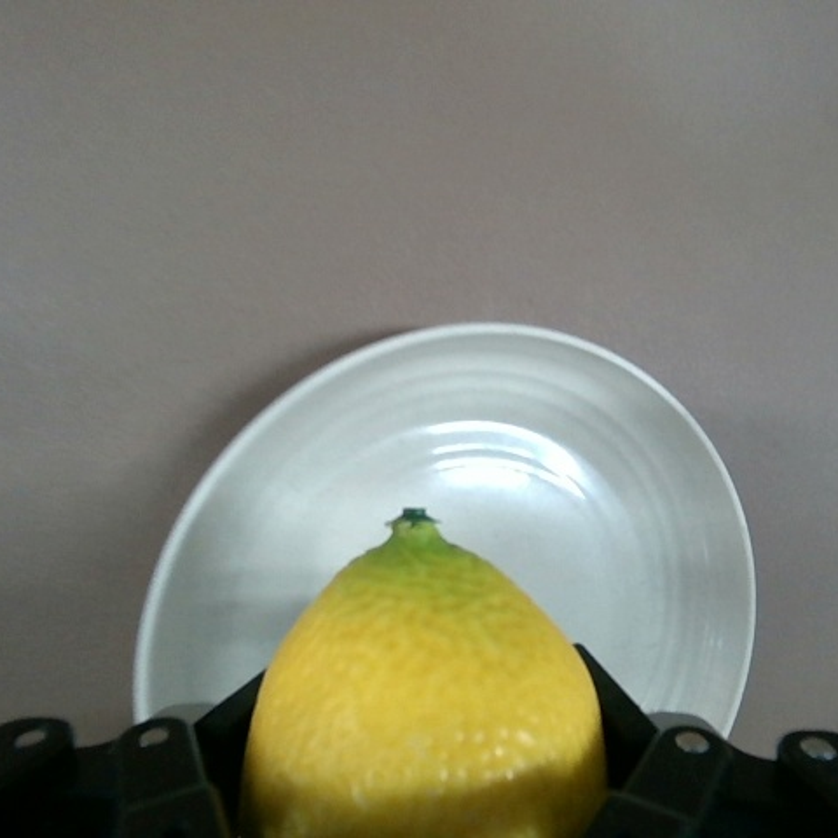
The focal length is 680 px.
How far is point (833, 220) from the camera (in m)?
0.273
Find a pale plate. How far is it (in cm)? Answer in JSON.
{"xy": [554, 461], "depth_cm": 22.0}
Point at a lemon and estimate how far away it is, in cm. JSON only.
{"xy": [425, 707], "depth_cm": 10.0}
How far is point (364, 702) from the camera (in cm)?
10.1
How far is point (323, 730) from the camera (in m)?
0.101
